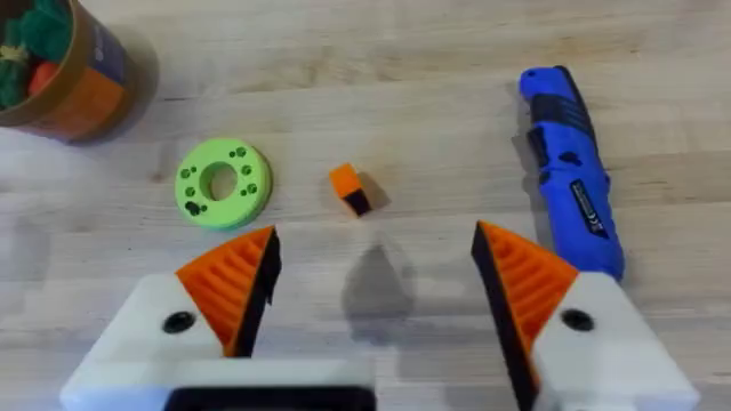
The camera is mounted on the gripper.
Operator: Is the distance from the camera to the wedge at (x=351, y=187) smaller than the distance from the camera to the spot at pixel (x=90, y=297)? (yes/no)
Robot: Yes.
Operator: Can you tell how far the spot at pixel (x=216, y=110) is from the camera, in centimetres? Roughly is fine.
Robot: Its depth is about 43cm.
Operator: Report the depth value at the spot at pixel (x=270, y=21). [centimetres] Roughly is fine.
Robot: Roughly 44cm from the viewpoint.
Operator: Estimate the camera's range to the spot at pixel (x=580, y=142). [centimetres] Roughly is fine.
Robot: The camera is 35cm from the spot at pixel (x=580, y=142).
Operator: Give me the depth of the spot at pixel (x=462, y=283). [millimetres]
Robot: Approximately 374mm.
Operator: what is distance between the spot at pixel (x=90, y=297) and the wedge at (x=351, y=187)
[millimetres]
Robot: I'd say 295mm.
